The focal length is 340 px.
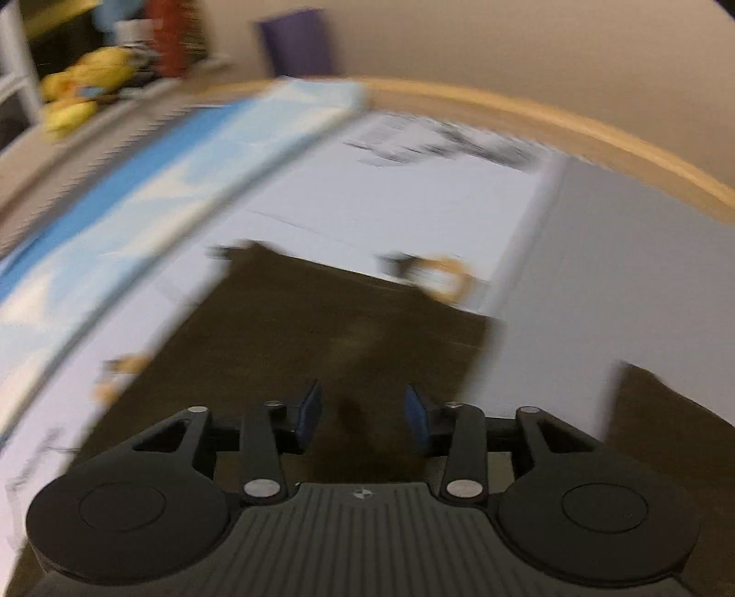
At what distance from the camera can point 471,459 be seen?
0.067 metres

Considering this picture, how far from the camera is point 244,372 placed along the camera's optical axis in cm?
23.4

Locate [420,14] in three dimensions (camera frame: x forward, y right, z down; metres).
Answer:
(0.657, 0.150, -0.780)

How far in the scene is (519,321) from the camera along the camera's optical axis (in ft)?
0.748

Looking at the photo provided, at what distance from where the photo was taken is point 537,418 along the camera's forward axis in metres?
0.083

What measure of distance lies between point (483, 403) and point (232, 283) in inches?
9.09

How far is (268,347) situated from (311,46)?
3.301 feet

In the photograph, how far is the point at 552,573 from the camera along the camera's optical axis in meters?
0.033

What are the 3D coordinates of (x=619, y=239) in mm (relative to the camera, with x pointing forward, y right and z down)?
(257, 242, -66)

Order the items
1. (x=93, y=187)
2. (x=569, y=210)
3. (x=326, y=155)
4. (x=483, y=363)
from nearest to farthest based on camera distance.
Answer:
1. (x=483, y=363)
2. (x=569, y=210)
3. (x=326, y=155)
4. (x=93, y=187)

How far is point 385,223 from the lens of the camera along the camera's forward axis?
0.319 meters

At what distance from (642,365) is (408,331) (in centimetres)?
17.6

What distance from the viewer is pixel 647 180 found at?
0.298 m

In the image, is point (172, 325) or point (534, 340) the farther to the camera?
point (172, 325)

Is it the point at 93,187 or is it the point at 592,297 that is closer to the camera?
the point at 592,297

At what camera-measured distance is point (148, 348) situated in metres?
0.265

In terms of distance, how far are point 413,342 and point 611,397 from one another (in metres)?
0.142

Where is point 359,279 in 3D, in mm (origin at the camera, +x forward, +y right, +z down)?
(272, -3, -23)

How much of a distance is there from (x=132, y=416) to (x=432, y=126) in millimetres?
502

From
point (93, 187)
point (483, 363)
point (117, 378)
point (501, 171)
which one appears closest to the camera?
point (483, 363)

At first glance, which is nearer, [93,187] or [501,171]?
[501,171]

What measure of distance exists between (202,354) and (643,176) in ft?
1.700

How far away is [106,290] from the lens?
1.073 ft
